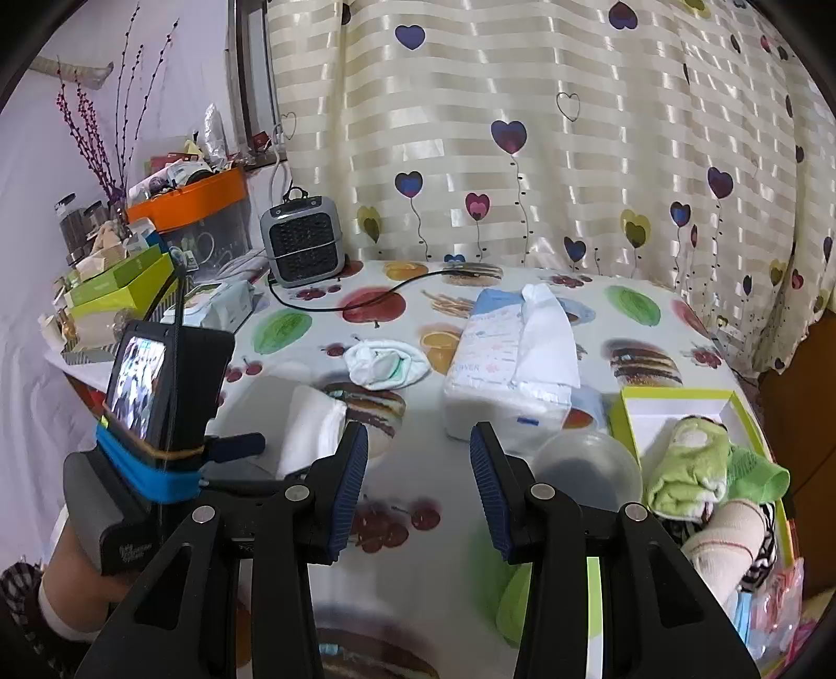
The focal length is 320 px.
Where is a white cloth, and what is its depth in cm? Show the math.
Location: (379, 364)
Edges: (348, 366), (428, 361)
Apparent size = sqrt((428 - 348)^2 + (366 - 361)^2) = 80 px
Real size: about 6.9 cm
Depth = focal length * real size / apparent size = 320 * 6.9 / 80 = 27.6 cm
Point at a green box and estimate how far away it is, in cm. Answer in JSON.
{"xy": [149, 277], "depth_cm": 42.7}
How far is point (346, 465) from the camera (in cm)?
9.2
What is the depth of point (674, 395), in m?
0.215
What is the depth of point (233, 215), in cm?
60.0
